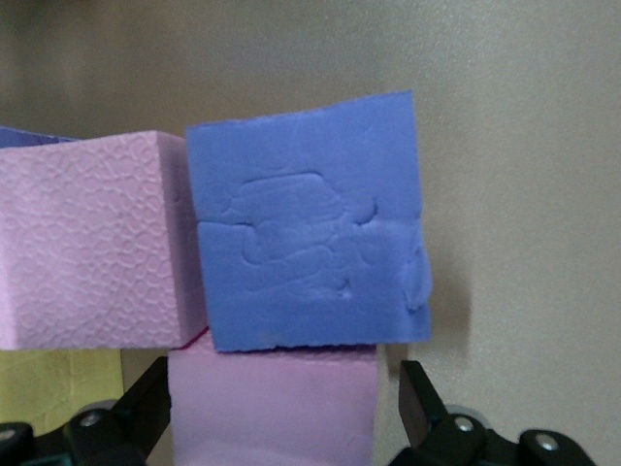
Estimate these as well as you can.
<question>To slip past the yellow block at (46, 385) without contact, should the gripper travel along the right or left part of the frame?</question>
<answer>right</answer>
<question>Viewing this photo on a small screen that starts at the top and scrolls down, which of the yellow block at (46, 385) or the pink block at (100, 269) comes into view first?</question>
<answer>the pink block</answer>
<question>Suppose a fan blew on the yellow block at (46, 385) from the side that faces away from the centre of the picture. Which way would it get pushed, left or right?</question>
<answer>right</answer>
